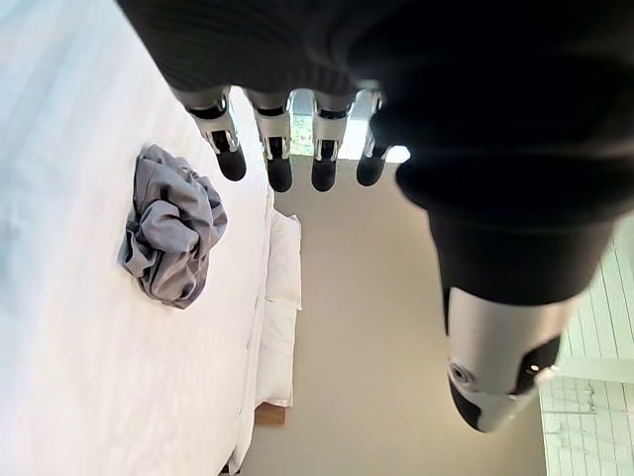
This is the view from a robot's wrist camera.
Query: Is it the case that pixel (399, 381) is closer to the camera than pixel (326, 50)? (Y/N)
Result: N
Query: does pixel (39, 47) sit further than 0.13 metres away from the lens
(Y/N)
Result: Y
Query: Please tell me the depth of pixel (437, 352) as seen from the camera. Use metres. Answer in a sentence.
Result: Pixel (437, 352) has a depth from the camera of 1.881 metres.
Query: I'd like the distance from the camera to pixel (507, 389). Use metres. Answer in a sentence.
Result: Pixel (507, 389) is at a depth of 0.109 metres.
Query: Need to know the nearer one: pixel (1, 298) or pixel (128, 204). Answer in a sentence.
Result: Comparing pixel (1, 298) with pixel (128, 204), the nearer to the camera is pixel (1, 298).
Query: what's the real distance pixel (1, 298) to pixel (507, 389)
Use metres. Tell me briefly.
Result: Straight-line distance, pixel (1, 298) to pixel (507, 389): 0.319 metres.
